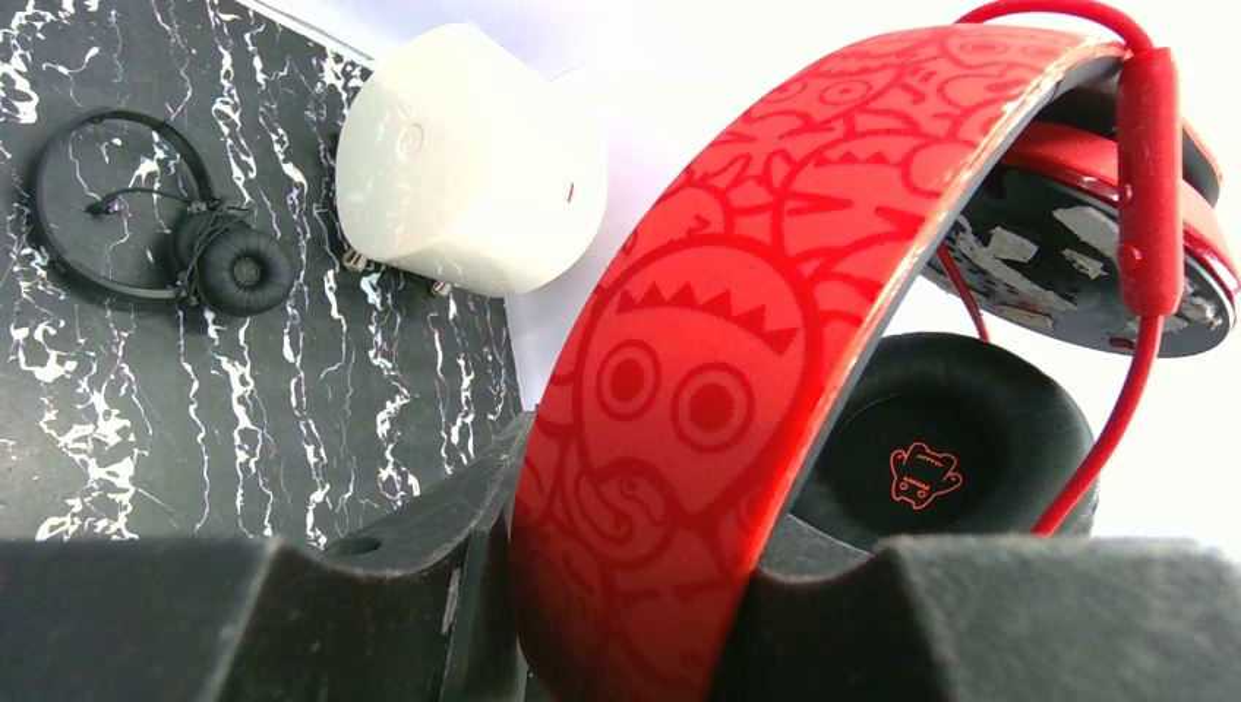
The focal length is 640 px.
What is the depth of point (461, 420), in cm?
77.3
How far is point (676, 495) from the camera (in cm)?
7.2
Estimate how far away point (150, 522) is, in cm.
46.1
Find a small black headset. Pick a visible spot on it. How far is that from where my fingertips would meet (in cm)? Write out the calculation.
Where the fingertips would meet: at (599, 432), depth ≈ 14.9 cm
Small black headset: at (230, 263), depth ≈ 49.3 cm
Ahead = object depth - fingertip depth = 49.3 - 14.9 = 34.4 cm
Right of the fingertips ≈ -29.5 cm
Down from the fingertips ≈ -9.1 cm
Straight-line distance = sqrt(ahead^2 + right^2 + down^2) = sqrt(34.4^2 + (-29.5)^2 + (-9.1)^2) = 46.2 cm
